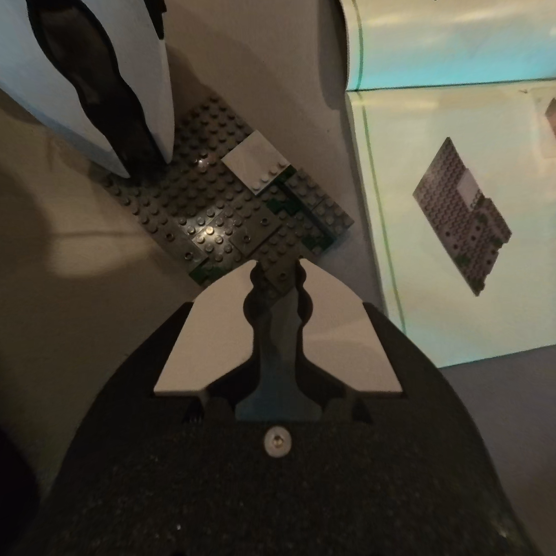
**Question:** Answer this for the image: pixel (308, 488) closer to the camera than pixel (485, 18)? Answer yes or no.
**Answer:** Yes.

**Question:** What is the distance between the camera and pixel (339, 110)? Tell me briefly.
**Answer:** The depth is 6.6 inches.

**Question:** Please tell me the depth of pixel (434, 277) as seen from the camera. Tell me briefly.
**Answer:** It's roughly 6.3 inches from the lens.

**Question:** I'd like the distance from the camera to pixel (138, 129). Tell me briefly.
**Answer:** Maybe 6.0 inches.

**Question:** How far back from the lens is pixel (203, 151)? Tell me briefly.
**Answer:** Maybe 5.9 inches.

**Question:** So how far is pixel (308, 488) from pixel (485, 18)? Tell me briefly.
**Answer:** It comes to 11.2 inches.

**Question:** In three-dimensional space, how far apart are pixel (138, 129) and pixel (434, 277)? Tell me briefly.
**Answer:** It comes to 8.7 inches.

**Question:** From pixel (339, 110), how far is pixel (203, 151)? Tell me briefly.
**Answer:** Roughly 4.0 inches in a straight line.

